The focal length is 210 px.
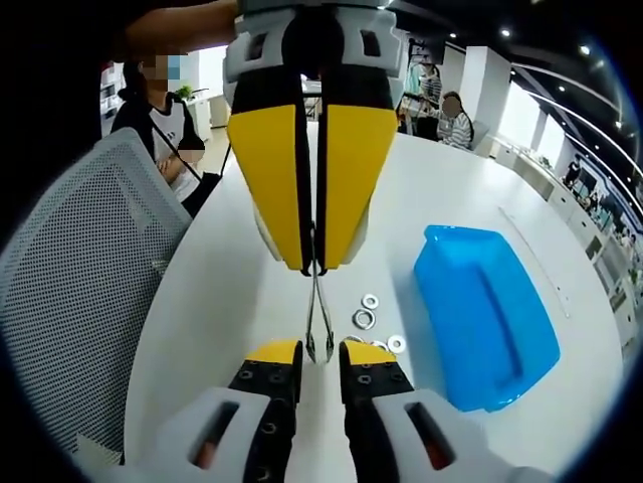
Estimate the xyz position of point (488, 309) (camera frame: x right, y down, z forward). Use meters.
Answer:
(0.182, 0.069, 0.172)

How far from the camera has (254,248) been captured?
21.5cm

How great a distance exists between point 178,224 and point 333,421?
267 mm

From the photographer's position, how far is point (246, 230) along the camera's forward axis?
233 millimetres

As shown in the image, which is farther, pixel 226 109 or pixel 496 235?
pixel 226 109

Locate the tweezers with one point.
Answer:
(328, 324)

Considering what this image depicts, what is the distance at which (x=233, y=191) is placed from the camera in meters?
0.292

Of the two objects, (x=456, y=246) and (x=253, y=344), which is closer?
(x=253, y=344)

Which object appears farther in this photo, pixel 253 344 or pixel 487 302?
pixel 487 302

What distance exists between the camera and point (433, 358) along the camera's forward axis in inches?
5.58

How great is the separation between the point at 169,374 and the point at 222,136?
365.8cm

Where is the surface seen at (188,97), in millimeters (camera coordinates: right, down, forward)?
(-2197, -2441, 2311)

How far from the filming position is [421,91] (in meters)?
1.338

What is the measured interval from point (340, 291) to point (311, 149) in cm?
35.4

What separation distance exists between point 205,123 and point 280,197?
369.7 cm

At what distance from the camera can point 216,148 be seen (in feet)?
7.967

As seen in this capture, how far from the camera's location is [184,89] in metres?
2.167

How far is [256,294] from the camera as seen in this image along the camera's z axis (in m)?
0.177
